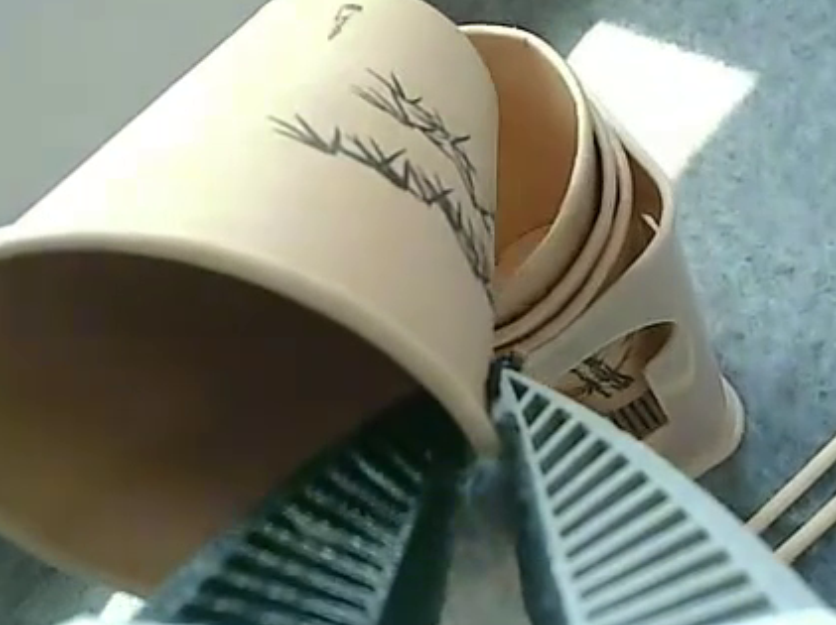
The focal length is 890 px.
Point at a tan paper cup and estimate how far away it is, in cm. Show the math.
Location: (543, 137)
Edge pixels: (523, 30), (551, 286)
Apparent span = √((551 - 523)² + (286 - 30)²) = 258 px
True span ≈ 5.7 cm
Depth = focal length × true span / apparent span = 890 × 5.7 / 258 = 19.7 cm
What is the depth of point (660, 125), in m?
0.404
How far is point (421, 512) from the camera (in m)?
0.104
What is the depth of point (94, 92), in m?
0.397
